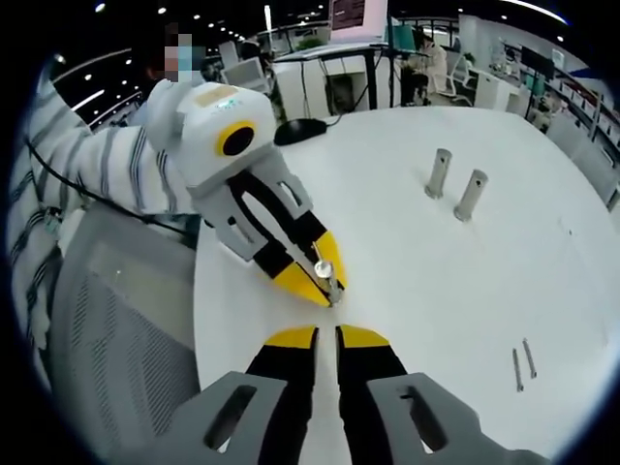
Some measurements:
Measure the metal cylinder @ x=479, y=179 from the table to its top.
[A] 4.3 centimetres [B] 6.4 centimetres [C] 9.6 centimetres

B

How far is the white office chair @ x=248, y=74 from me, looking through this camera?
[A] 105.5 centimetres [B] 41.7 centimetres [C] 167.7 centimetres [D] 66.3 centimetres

C

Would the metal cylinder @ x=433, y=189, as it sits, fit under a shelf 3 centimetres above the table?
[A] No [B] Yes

A

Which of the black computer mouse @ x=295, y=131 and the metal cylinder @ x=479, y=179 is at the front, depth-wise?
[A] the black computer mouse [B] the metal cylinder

B

